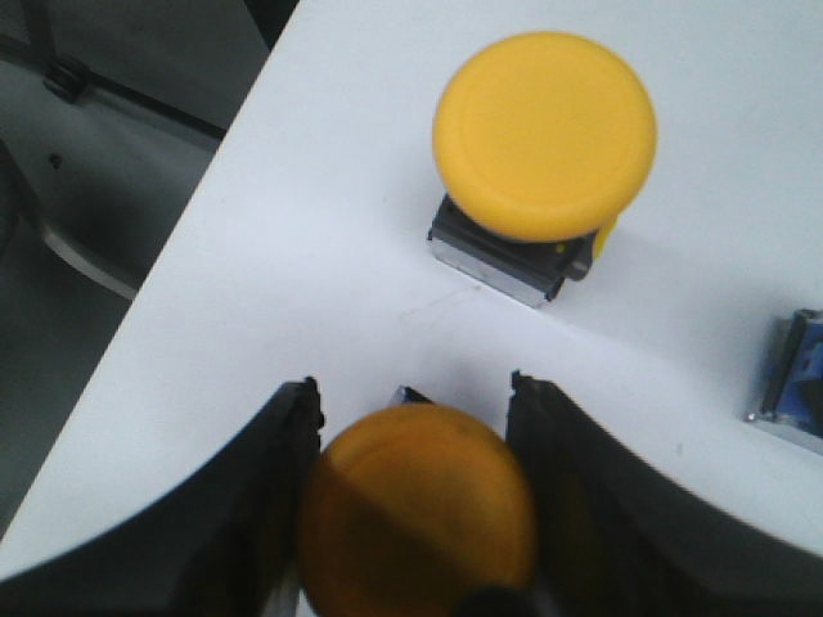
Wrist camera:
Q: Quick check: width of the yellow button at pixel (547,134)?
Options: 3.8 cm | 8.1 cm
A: 3.8 cm
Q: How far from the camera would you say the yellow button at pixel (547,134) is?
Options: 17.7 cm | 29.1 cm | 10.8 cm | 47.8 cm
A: 10.8 cm
